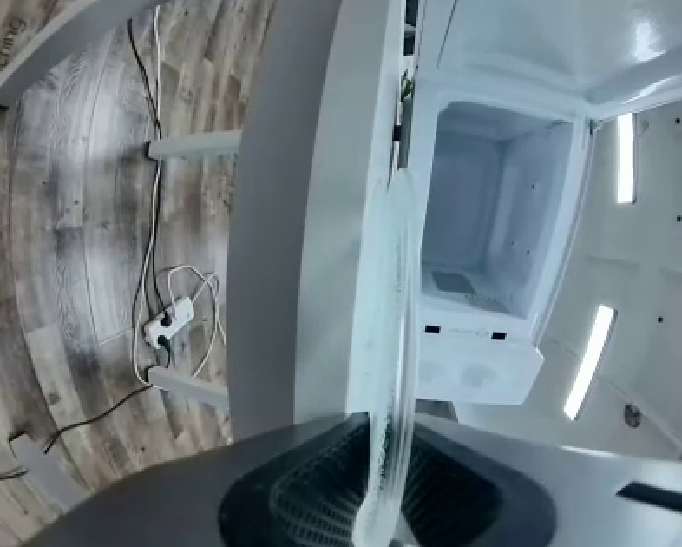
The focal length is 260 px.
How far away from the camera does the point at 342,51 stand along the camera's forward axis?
9.1 cm

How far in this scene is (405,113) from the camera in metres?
0.294

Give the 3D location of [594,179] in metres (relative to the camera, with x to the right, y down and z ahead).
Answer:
(3.595, -1.426, 2.650)

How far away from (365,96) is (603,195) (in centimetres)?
442.5

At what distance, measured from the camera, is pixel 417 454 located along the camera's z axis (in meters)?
0.080

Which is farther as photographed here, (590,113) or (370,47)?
(590,113)

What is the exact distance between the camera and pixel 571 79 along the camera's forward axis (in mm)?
165

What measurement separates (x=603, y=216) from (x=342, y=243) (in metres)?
4.356

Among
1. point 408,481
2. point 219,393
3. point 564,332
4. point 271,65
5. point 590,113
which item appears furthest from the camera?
point 564,332

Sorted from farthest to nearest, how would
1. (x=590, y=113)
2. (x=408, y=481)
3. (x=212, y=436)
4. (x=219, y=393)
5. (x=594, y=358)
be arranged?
(x=594, y=358) > (x=212, y=436) > (x=219, y=393) > (x=590, y=113) > (x=408, y=481)

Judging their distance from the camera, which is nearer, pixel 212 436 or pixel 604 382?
pixel 212 436

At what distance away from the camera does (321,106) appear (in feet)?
0.311

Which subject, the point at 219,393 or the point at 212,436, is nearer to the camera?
the point at 219,393

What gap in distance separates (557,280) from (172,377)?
100.6 cm

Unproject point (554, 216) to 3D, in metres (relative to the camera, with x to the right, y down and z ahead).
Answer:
(0.279, -0.080, 0.275)

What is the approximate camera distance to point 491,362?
0.320 meters

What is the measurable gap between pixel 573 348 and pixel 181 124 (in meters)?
4.619

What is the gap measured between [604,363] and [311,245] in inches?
157.18

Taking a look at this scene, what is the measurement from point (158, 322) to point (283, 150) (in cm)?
93.8

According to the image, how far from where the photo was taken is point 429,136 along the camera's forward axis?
0.279 m

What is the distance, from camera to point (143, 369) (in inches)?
29.87

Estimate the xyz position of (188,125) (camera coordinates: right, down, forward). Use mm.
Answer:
(-574, -540, 854)

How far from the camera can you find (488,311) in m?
0.347
